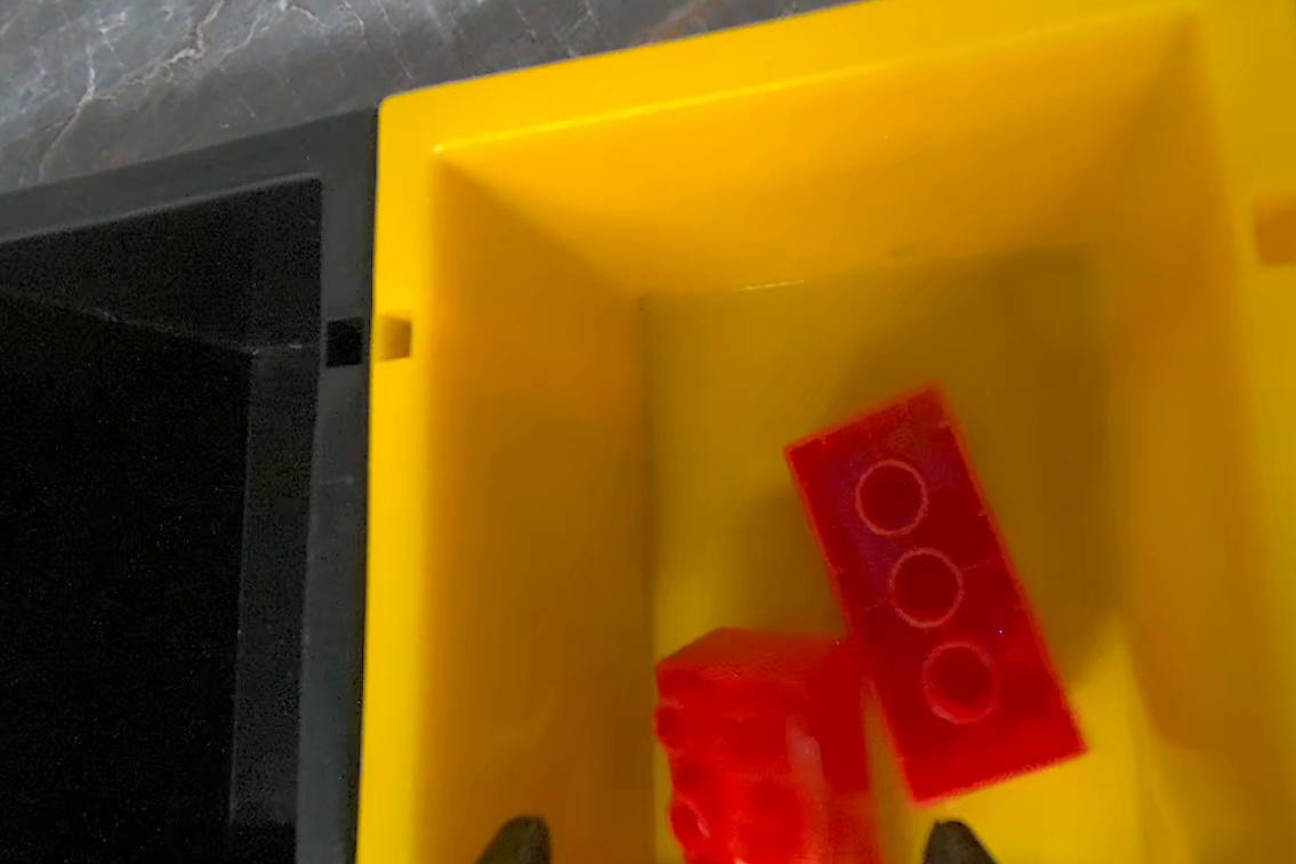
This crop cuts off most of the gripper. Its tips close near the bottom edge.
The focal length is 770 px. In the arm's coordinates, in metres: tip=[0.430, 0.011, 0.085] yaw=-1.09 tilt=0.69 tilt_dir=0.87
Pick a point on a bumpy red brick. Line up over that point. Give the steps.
Bumpy red brick: pixel (781, 858)
Spot straight below the gripper: (773, 799)
Gap right in the picture ≈ 0.001 m
Gap up in the picture ≈ -0.009 m
Picture right, in the arm's axes = (cos(yaw), sin(yaw)) = (cos(-1.09), sin(-1.09)) = (0.462, -0.887)
Picture up, in the arm's axes = (-sin(yaw), cos(yaw)) = (0.887, 0.462)
Move = gap right · picture right + gap up · picture up = 0.001 · (0.462, -0.887) + (-0.009) · (0.887, 0.462) = (-0.008, -0.005) m
New position = tip + move = (0.430, 0.011) + (-0.008, -0.005) = (0.422, 0.006) m
Distance to move = √((-0.008)² + (-0.005)²) = 0.009 m
Lined up already (within 0.02 m)? 0.009 < 0.02, so yes
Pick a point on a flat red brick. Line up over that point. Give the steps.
Flat red brick: pixel (935, 590)
Spot straight below the gripper: (773, 799)
Gap right in the picture ≈ 0.023 m
Gap up in the picture ≈ 0.027 m
Picture right, in the arm's axes = (cos(yaw), sin(yaw)) = (cos(-1.09), sin(-1.09)) = (0.462, -0.887)
Picture up, in the arm's axes = (-sin(yaw), cos(yaw)) = (0.887, 0.462)
Move = gap right · picture right + gap up · picture up = 0.023 · (0.462, -0.887) + 0.027 · (0.887, 0.462) = (0.035, -0.008) m
New position = tip + move = (0.430, 0.011) + (0.035, -0.008) = (0.465, 0.003) m
Distance to move = √(0.035² + (-0.008)²) = 0.036 m
Lined up already (within 0.02 m)? 0.036 ≥ 0.02, so no
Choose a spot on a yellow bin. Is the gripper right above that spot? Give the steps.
Yellow bin: pixel (758, 86)
Spot straight below the gripper: (773, 799)
Gap right in the picture ≈ 0.007 m
Gap up in the picture ≈ 0.089 m
Picture right, in the arm's axes = (cos(yaw), sin(yaw)) = (cos(-1.09), sin(-1.09)) = (0.462, -0.887)
Picture up, in the arm's axes = (-sin(yaw), cos(yaw)) = (0.887, 0.462)
Move = gap right · picture right + gap up · picture up = 0.007 · (0.462, -0.887) + 0.089 · (0.887, 0.462) = (0.082, 0.035) m
New position = tip + move = (0.430, 0.011) + (0.082, 0.035) = (0.512, 0.046) m
Distance to move = √(0.082² + 0.035²) = 0.089 m
Lined up (within 0.02 m)? 0.089 ≥ 0.02, so no
